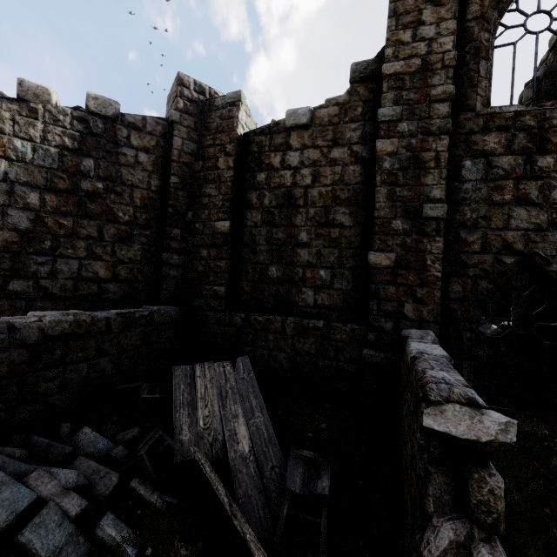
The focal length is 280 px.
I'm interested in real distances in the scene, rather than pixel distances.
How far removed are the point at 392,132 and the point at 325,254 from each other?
2.84 meters

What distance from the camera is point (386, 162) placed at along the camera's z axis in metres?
5.72

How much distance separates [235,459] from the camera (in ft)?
12.9

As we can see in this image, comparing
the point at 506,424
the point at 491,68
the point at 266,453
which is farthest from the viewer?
the point at 491,68

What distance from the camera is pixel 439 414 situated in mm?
2070

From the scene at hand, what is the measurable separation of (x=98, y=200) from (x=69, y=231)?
3.17ft

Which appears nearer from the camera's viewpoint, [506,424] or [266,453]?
[506,424]

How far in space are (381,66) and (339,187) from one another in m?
2.76

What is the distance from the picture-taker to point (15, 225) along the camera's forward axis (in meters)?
5.78

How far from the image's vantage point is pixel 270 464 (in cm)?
393

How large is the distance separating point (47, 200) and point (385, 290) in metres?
7.45

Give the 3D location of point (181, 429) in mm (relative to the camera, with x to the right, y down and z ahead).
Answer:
(-1478, 2300, 4242)

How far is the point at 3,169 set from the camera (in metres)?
5.64

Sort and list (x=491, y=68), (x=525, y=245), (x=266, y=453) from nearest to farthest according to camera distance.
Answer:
(x=266, y=453) < (x=525, y=245) < (x=491, y=68)

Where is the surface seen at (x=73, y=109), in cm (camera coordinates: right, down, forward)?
(-459, -379, 623)

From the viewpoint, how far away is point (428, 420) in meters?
2.07

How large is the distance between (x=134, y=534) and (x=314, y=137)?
297 inches

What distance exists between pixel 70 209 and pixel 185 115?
3.69 meters

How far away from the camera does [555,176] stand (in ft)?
16.6

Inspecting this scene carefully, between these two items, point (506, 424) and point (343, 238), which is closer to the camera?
point (506, 424)

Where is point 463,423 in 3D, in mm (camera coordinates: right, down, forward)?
(1298, 1017, 1954)

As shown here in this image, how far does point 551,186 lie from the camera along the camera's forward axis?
5.07 metres

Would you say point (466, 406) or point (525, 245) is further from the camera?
point (525, 245)
